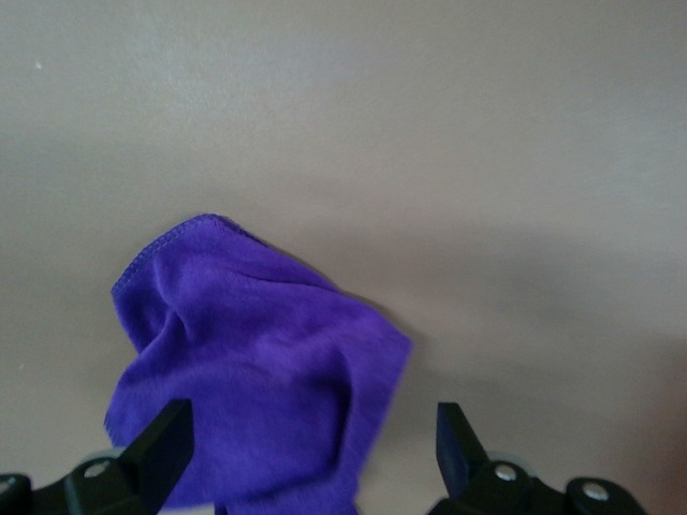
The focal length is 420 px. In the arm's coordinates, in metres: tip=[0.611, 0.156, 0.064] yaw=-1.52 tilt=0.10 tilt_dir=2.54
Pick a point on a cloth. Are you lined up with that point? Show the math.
Cloth: pixel (287, 365)
Spot straight below the gripper: (328, 365)
Error right in the image ≈ -0.021 m
Error up in the image ≈ -0.002 m
Image right, in the arm's axes = (cos(yaw), sin(yaw)) = (cos(-1.52), sin(-1.52)) = (0.051, -0.999)
Image up, in the arm's axes = (-sin(yaw), cos(yaw)) = (0.999, 0.051)
Move = error right · image right + error up · image up = -0.021 · (0.051, -0.999) + (-0.002) · (0.999, 0.051) = (-0.003, 0.021) m
Goal = tip + move = (0.611, 0.156) + (-0.003, 0.021) = (0.608, 0.177) m
Distance to move = √((-0.003)² + 0.021²) = 0.021 m
Lined up (within 0.02 m)? 0.021 ≥ 0.02, so no
